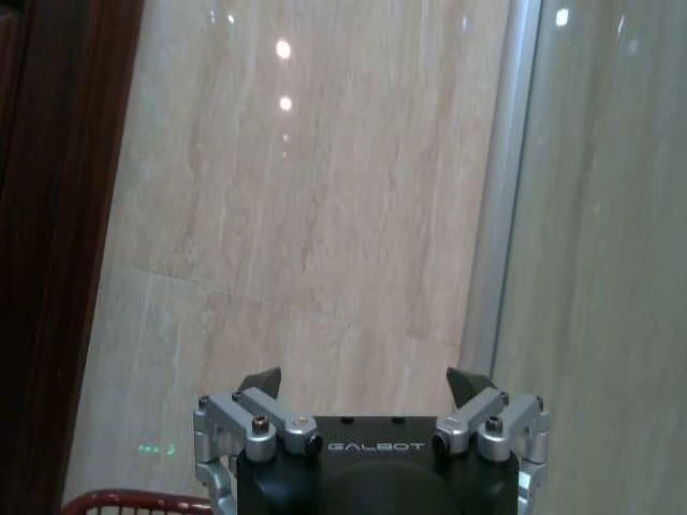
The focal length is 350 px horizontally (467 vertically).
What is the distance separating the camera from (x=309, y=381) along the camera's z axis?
54.8 centimetres

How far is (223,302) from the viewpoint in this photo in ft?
1.748

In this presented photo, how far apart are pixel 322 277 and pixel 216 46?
0.311 metres

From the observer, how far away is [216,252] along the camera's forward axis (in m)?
0.532

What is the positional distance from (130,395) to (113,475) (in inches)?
3.56

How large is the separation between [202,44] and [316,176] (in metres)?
0.227

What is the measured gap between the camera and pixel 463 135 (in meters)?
0.589

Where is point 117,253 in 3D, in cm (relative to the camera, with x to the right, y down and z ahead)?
(-33.6, -0.9, 51.0)

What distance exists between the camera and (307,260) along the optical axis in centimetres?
55.1

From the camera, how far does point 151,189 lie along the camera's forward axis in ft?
1.699

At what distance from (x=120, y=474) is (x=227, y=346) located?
0.671 ft

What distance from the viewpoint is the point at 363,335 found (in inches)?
22.11

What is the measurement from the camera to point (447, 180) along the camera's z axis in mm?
585

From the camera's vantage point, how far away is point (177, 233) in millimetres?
523

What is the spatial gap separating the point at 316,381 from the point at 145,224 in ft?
1.023

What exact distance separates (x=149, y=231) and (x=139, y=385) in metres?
0.173

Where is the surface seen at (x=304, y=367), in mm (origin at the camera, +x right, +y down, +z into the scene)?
(-66, 124, 548)

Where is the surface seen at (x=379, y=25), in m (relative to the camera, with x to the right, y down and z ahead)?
(0.054, -0.291, 0.571)
